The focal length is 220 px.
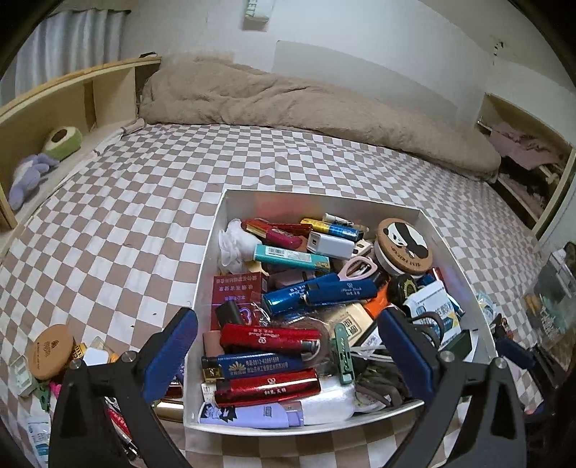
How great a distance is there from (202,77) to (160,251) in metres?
0.759

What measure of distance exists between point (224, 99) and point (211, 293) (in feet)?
2.625

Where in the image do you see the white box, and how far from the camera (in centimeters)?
(207, 259), 19.4 centimeters

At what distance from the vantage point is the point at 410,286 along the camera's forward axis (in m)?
0.220

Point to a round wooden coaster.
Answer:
[50,351]

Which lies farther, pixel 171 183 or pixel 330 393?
pixel 171 183

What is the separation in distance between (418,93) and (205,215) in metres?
1.325

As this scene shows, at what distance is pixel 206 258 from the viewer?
19.1cm

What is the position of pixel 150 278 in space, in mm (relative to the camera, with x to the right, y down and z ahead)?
(-195, 46, 274)

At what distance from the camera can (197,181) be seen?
1.500ft

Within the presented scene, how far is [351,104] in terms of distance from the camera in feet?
2.539

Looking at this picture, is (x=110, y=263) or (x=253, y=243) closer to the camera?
(x=253, y=243)

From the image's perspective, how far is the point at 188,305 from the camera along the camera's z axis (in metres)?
0.262

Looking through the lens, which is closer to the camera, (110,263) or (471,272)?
(110,263)

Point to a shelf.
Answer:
(72, 107)

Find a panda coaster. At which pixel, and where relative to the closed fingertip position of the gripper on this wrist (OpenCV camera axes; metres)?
(403, 245), offset (0.160, -0.036, 0.140)

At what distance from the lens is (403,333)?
84 mm

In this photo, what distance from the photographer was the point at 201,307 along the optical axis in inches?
6.76

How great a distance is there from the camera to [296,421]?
0.117 m

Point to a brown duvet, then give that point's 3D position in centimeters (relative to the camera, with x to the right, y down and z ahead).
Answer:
[288,104], at (1.0, -56.3, 75.1)

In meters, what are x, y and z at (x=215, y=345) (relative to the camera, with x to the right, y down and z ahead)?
(-0.057, 0.081, 0.162)

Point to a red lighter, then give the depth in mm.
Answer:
[270, 338], 161 mm

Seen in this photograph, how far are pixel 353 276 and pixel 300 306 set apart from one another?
0.263ft
